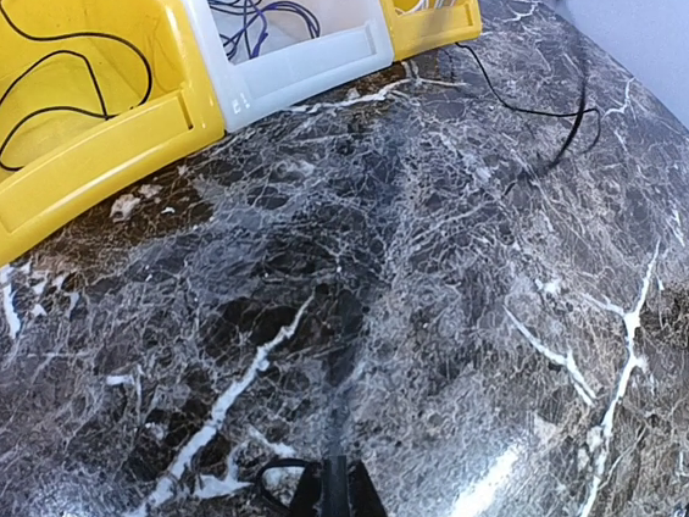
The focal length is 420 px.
Q: For this image, determine the depth of the point at (x=271, y=383). Use a full sentence.
A: The camera is separated from the point at (x=271, y=383) by 0.155 m.
Q: distance the point at (x=593, y=166) and the point at (x=393, y=255)
Use a full sentence.
A: The real-world distance between the point at (x=593, y=166) and the point at (x=393, y=255) is approximately 0.207 m.
Q: Tell me if the point at (x=393, y=255) is farther away than the point at (x=212, y=278).
A: yes
Q: Tell me how far into the scene the point at (x=531, y=9) sits, measured from the camera. Use a full sentence.
A: Judging by eye, the point at (x=531, y=9) is 0.452 m from the camera.
Q: Measure how far the point at (x=531, y=9) and the point at (x=271, y=383) are from each other. Use a full sentence.
A: The 3D distance between the point at (x=531, y=9) and the point at (x=271, y=383) comes to 0.557 m.
